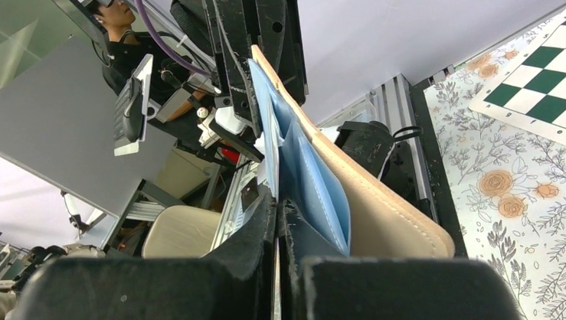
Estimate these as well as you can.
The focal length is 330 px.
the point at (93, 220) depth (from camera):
2.6 m
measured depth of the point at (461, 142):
0.5 m
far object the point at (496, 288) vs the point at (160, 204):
the point at (160, 204)
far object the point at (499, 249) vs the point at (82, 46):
the point at (82, 46)
